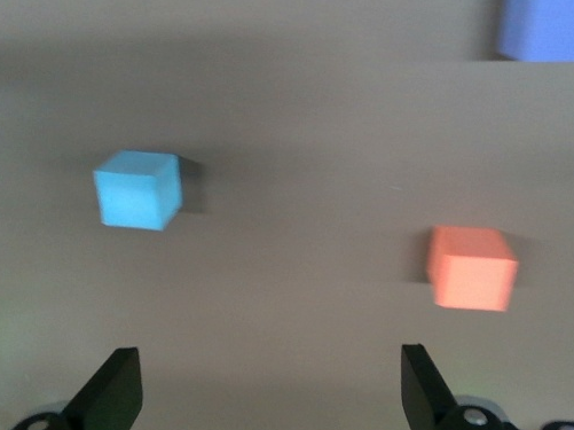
- Viewed upside down, would the orange block @ [472, 264] look lower in the photo than the blue block @ [558, 18]?
- no
- Splitting the image down the middle, would the right piece hold more or less of the orange block @ [472, 264] than the left piece?
- more
- If this photo were cut into a left photo and a right photo, which one, left or right, would the orange block @ [472, 264] mostly fit into?
- right
